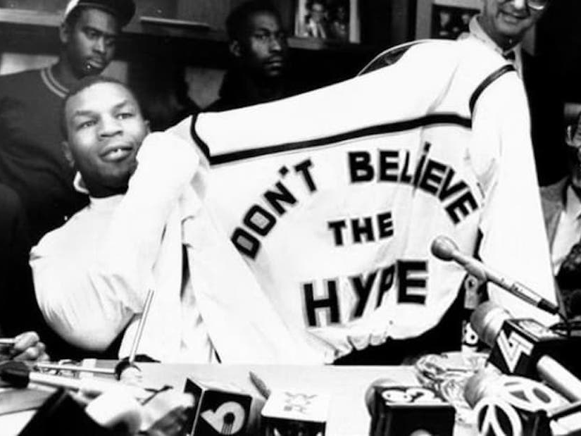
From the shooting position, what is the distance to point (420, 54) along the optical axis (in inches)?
88.7

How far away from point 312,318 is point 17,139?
85cm

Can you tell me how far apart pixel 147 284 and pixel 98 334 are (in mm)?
168

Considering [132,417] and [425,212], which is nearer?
[132,417]

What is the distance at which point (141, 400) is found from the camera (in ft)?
4.81

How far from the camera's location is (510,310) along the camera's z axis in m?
2.21

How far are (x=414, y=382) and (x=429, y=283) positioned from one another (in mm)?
300

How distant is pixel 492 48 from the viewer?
230cm

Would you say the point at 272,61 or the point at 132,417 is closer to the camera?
the point at 132,417

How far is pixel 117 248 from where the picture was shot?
210cm

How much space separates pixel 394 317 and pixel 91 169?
33.7 inches

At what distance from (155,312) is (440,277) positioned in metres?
0.73

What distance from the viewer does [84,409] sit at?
121 cm

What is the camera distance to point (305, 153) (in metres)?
2.21

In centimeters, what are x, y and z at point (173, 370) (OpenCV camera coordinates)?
(-28, 37, 212)

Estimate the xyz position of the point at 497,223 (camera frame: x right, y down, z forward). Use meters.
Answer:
(0.54, 0.01, 2.27)

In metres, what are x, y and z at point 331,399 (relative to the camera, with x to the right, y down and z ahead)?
(0.09, 0.42, 2.02)

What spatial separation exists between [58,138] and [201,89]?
365 millimetres

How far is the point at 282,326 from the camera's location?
221 cm

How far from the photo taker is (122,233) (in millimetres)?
2105
